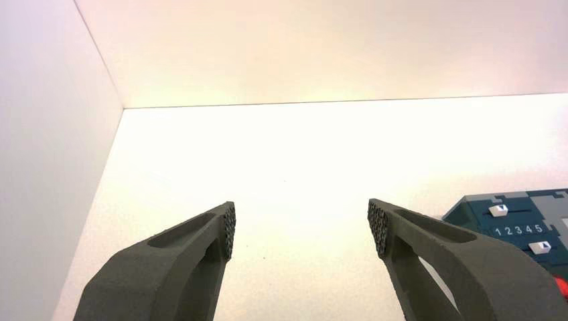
**Question:** So how far is point (266, 104) from point (503, 100) (inches)? Reply in plain English.
**Answer:** Close to 22.3 in.

**Question:** Which is nearest the camera out of point (473, 76) and point (38, 35)? Reply in plain English.
**Answer:** The nearer one is point (38, 35).

**Question:** i need the depth for point (509, 22)
Report lengths in inches. Reply in plain English.
**Answer:** Roughly 21.9 in.

**Question:** What's farther from the viewpoint: point (503, 100) or point (26, 263)? Reply in plain English.
**Answer:** Point (503, 100) is further away.

